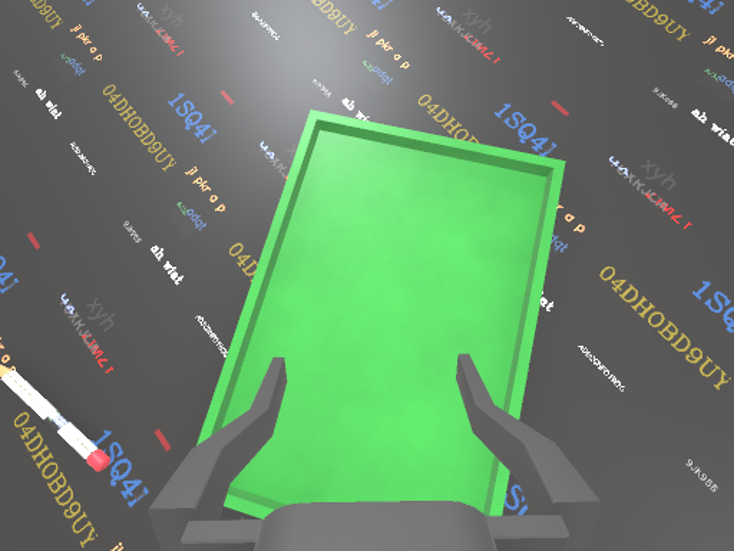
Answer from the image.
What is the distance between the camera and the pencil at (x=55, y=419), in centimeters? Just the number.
24.0
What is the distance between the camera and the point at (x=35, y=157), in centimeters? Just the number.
29.3
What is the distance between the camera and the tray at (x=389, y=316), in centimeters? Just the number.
24.7
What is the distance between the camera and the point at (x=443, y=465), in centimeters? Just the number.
22.5
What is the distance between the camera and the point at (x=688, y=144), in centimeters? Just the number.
26.4
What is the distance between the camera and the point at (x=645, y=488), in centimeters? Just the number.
21.9
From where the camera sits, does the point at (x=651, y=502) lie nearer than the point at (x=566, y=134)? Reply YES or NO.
YES
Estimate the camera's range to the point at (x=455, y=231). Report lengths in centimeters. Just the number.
25.7
